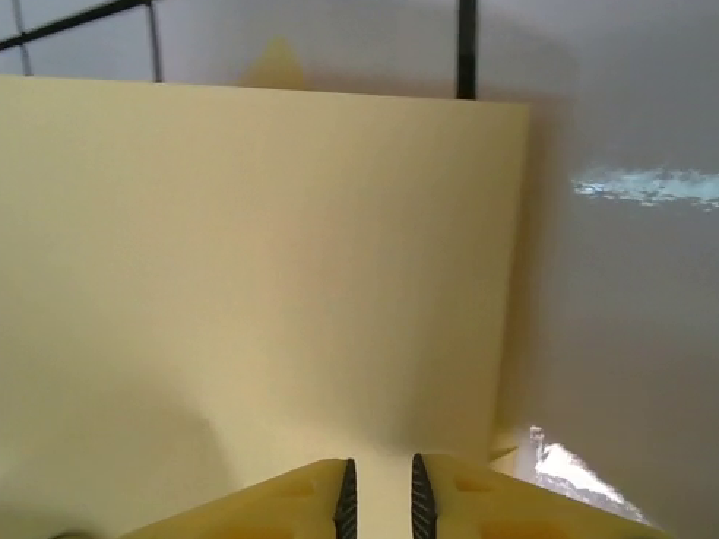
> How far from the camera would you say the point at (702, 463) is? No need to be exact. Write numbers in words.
eight centimetres
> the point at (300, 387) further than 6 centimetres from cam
yes
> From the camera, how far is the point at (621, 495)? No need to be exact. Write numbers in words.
nine centimetres
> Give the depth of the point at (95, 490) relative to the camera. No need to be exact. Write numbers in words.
twelve centimetres
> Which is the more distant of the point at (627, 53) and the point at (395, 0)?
the point at (395, 0)
